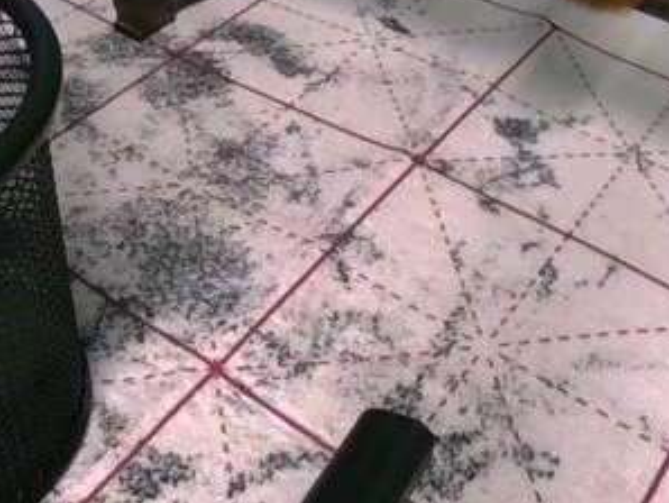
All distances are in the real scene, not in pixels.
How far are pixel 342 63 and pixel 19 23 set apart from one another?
176 mm

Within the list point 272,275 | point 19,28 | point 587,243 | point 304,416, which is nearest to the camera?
point 19,28

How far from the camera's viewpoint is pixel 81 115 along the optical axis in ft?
0.945

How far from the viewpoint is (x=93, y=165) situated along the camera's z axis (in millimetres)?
272

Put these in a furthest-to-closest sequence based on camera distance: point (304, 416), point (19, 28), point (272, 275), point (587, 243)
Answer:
point (587, 243) > point (272, 275) > point (304, 416) > point (19, 28)

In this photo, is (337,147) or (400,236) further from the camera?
(337,147)

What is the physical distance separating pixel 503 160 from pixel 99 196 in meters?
0.127

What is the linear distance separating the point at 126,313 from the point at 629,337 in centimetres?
13.3

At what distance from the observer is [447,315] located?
0.244 m

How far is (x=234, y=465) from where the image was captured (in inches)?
8.07

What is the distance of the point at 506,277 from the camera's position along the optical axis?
25.5cm

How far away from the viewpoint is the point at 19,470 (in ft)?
0.594

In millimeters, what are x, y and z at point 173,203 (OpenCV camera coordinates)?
(-49, -15, 264)

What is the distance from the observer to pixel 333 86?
31.1 cm

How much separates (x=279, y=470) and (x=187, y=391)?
0.102 feet

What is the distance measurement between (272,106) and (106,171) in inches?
2.46

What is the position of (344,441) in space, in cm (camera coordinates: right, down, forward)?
(0.2, 4.3, 19.9)

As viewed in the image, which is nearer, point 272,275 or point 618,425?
point 618,425

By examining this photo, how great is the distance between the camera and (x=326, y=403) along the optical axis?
0.220m

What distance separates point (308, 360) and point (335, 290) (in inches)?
0.99

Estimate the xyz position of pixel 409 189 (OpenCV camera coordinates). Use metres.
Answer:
(0.022, -0.019, 0.277)

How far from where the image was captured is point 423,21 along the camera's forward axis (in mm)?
342

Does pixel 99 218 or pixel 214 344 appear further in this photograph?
pixel 99 218
